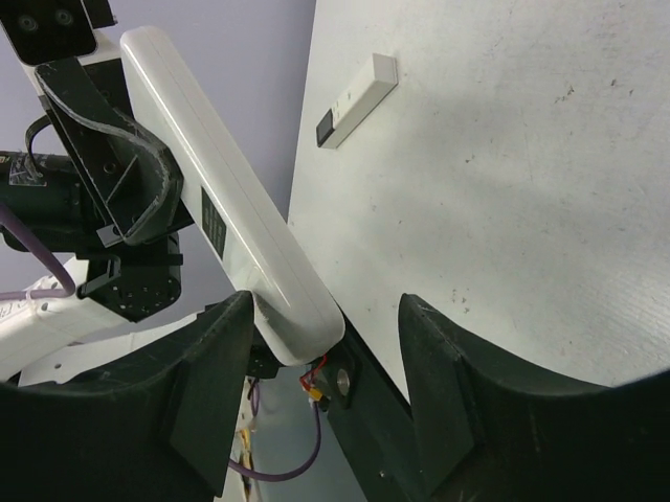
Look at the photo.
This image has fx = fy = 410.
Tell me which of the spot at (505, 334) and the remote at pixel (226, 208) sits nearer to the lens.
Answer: remote at pixel (226, 208)
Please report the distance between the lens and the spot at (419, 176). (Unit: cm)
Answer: 35.4
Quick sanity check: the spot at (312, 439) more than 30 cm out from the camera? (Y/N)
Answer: Y
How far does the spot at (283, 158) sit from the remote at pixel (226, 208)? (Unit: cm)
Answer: 62.2
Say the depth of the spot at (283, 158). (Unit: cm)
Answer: 73.2
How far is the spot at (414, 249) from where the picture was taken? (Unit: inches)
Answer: 14.2
